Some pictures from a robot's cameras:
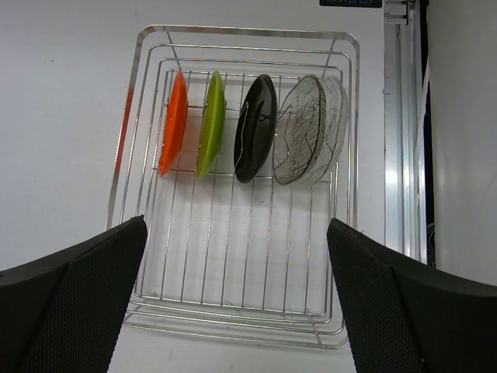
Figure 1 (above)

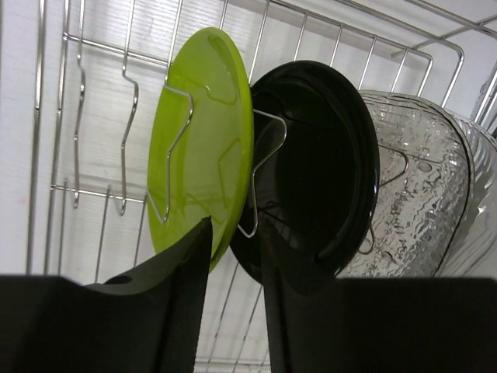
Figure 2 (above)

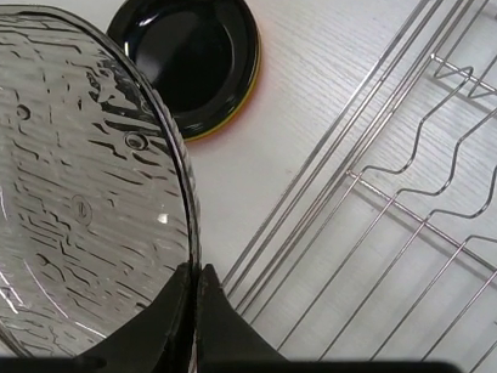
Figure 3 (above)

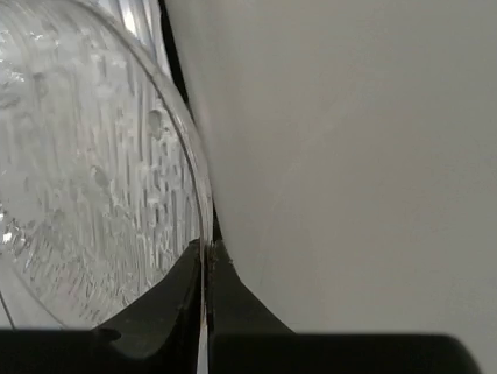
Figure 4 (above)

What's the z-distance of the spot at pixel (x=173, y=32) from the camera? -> 18.0 inches
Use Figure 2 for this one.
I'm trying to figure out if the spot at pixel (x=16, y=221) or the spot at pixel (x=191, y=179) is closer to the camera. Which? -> The spot at pixel (x=191, y=179)
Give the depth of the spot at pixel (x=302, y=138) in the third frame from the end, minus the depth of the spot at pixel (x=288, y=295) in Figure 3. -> -8.6 inches
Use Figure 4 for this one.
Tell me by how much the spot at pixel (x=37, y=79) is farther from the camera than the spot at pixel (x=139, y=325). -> 3.3 inches
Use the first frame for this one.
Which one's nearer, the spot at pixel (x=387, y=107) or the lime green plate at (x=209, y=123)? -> The lime green plate at (x=209, y=123)
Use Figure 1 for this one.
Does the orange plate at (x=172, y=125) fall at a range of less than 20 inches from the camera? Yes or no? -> Yes
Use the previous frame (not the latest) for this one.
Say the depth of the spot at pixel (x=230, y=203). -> 17.0 inches
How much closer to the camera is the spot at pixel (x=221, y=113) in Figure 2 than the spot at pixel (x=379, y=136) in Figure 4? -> 6.1 inches
